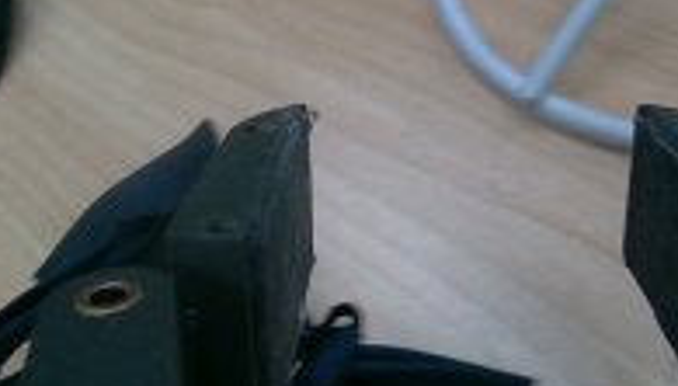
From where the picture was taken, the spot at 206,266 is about 0.073 m away.
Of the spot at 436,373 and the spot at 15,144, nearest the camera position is the spot at 436,373.
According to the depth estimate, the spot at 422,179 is 0.167 m from the camera.
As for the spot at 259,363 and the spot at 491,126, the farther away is the spot at 491,126.
